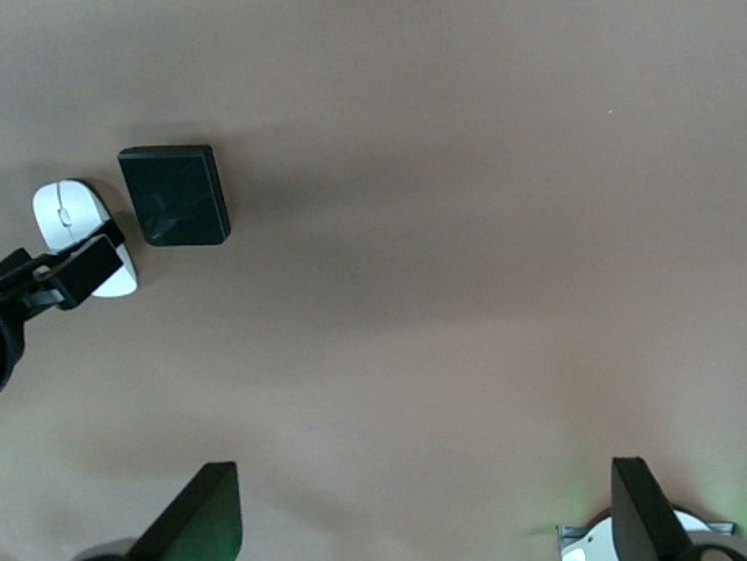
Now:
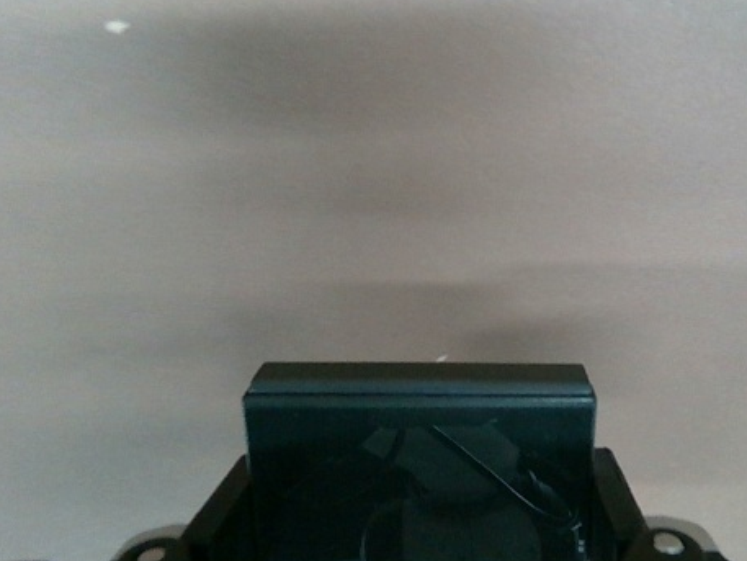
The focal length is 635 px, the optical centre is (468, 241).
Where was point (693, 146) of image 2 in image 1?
[728, 1]
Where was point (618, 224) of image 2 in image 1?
[696, 39]
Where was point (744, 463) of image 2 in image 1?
out of view
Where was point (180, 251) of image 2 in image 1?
[503, 66]
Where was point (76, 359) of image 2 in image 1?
[448, 123]
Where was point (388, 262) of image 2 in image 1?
[594, 65]
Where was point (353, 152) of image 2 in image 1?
[583, 15]
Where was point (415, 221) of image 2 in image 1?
[608, 44]
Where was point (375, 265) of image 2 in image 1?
[589, 67]
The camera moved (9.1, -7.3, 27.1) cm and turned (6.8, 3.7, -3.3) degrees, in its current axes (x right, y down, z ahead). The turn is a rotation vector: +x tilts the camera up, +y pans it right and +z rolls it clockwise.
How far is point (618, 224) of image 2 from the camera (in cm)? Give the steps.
In image 1: (696, 39)
Lens distortion: small
Corrected for the turn = (696, 39) rotated by (-6.8, -3.7, 3.3) degrees = (653, 134)
Shift in y = 134 − 224 = -90 px
Pixels from centre = 134 − 241 = -107 px
Depth = (focal length × move down − pixels from centre × move ahead) ÷ shift = (635 × (-7.3) − (-107) × 27.1) ÷ (-90) = (-4635.5 − (-2899.7)) ÷ (-90) = -1735.8 ÷ (-90) = 19.3 cm
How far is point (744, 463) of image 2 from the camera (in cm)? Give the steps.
In image 1: out of view, so can't triangulate
Depth ≈ 21.8 cm
